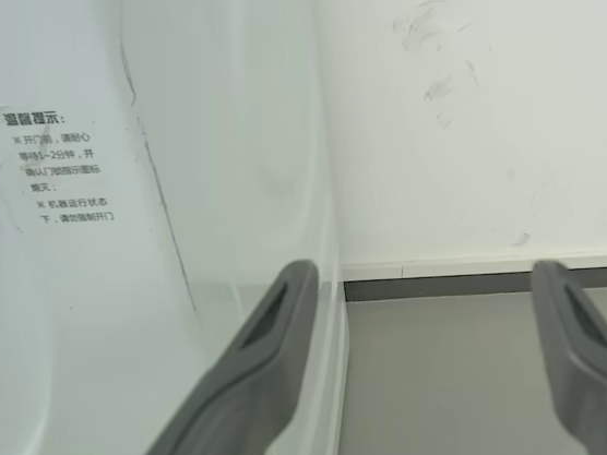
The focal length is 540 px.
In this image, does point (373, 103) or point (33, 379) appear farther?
point (373, 103)

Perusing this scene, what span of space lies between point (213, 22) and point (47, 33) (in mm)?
121

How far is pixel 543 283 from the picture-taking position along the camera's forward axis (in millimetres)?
98

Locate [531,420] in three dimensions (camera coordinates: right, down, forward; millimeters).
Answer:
(303, 262, 675)

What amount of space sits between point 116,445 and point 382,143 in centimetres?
64.2

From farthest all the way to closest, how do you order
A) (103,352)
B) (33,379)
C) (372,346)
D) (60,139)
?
(372,346), (33,379), (103,352), (60,139)

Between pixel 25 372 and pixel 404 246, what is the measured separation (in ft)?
2.271

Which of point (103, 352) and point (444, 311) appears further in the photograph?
point (444, 311)

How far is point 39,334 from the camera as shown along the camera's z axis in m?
0.282

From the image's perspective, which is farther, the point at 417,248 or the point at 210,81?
the point at 417,248

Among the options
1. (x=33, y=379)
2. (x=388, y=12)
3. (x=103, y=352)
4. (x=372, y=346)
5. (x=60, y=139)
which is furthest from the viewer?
(x=372, y=346)

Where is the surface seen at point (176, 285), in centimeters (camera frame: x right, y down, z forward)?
(-5.5, 2.6, 25.5)

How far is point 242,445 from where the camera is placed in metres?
0.076

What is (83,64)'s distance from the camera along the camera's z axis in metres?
0.213

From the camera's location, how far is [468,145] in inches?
32.73

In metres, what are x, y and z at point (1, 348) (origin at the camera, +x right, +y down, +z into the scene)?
(-0.156, 0.064, 0.315)

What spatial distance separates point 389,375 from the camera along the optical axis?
0.808 meters

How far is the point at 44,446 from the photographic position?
0.318 m

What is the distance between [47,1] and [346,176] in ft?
2.312

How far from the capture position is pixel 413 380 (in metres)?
0.789

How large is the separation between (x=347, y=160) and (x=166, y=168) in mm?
653

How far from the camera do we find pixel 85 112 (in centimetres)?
22.2

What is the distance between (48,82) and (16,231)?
7.1 centimetres
